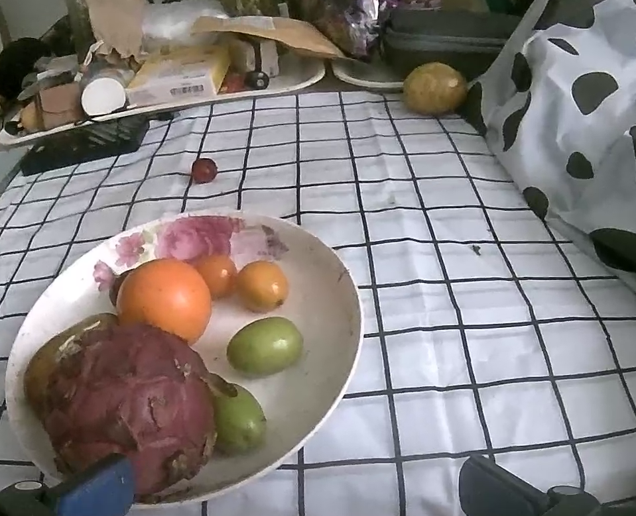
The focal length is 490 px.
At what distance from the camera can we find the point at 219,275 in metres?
0.284

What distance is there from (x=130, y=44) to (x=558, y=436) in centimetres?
60.2

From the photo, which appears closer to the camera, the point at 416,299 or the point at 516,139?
the point at 416,299

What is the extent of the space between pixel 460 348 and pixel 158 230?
0.204 metres

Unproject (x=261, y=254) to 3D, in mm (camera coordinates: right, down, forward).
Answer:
(-34, -2, 305)

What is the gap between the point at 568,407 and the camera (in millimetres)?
200

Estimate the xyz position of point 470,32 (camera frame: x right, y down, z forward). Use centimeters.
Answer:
(16.2, -24.8, 47.8)

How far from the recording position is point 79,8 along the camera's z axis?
57.3 cm

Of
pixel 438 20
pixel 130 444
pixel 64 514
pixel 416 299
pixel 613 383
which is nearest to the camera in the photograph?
pixel 64 514

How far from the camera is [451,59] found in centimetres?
47.9

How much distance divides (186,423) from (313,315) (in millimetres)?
107

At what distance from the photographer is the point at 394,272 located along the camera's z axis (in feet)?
0.958

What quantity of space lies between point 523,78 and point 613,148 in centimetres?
13.6

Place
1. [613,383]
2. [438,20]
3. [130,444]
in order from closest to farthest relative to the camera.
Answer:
[130,444], [613,383], [438,20]

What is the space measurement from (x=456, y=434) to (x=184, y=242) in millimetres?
205

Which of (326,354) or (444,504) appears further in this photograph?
(326,354)

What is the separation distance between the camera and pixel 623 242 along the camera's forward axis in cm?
26.7

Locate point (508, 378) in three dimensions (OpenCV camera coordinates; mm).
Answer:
(91, 55, 219)

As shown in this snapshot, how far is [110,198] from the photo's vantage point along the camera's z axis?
40.7cm

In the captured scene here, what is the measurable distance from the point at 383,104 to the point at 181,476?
0.430 m

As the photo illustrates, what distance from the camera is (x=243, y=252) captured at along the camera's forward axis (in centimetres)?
30.9

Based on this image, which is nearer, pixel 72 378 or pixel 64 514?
pixel 64 514

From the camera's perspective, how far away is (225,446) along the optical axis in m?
0.199
